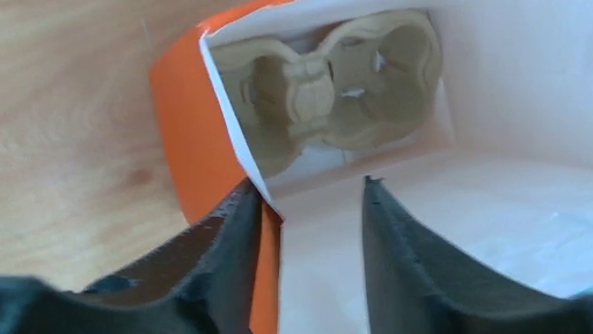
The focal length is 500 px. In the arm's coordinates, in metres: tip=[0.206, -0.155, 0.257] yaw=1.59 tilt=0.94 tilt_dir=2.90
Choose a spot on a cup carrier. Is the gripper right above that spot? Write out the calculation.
Cup carrier: pixel (337, 82)
Where the gripper would land: (202, 149)
Gap right in the image ≈ 0.099 m
Gap up in the image ≈ 0.053 m
Image right, in the arm's axes = (cos(yaw), sin(yaw)) = (cos(1.59), sin(1.59)) = (-0.019, 1.000)
Image up, in the arm's axes = (-sin(yaw), cos(yaw)) = (-1.000, -0.019)
Move = gap right × image right + gap up × image up = 0.099 × (-0.019, 1.000) + 0.053 × (-1.000, -0.019) = (-0.055, 0.098) m
Target = tip + move = (0.206, -0.155) + (-0.055, 0.098) = (0.151, -0.057) m
Distance to move = √((-0.055)² + 0.098²) = 0.112 m
Lined up (within 0.02 m)? 0.112 ≥ 0.02, so no
